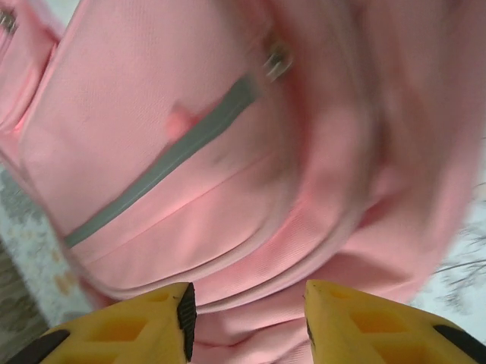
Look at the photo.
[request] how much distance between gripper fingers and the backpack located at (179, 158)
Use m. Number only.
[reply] 0.095
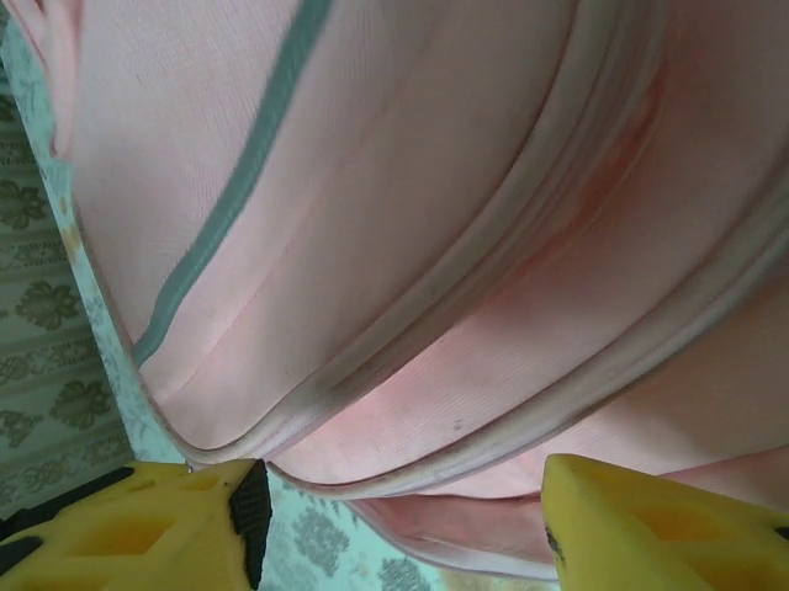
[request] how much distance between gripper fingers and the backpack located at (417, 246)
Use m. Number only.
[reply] 0.047
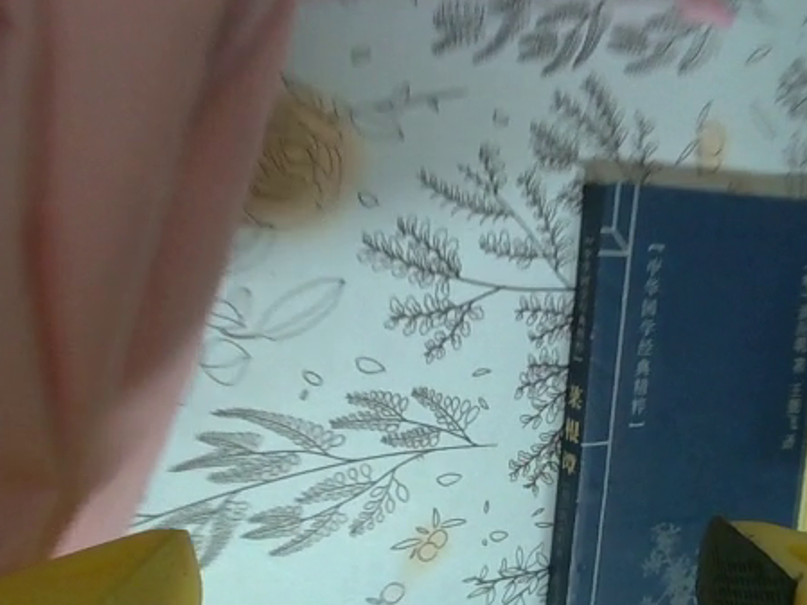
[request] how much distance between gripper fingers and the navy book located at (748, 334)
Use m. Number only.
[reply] 0.136
